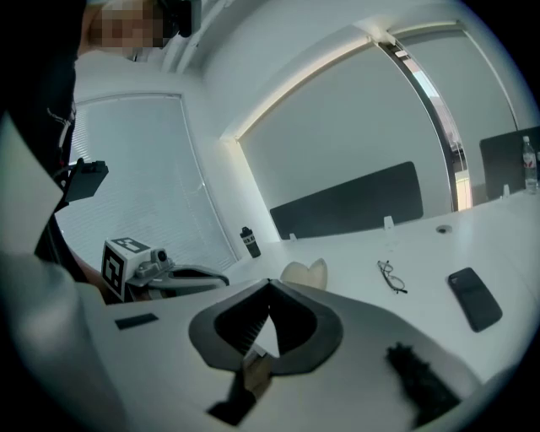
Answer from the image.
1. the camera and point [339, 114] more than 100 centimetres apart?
no
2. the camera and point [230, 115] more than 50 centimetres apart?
yes
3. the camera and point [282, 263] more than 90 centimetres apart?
no
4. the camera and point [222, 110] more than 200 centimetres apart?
no
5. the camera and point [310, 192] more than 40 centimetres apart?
yes
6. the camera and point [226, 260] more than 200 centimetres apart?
no
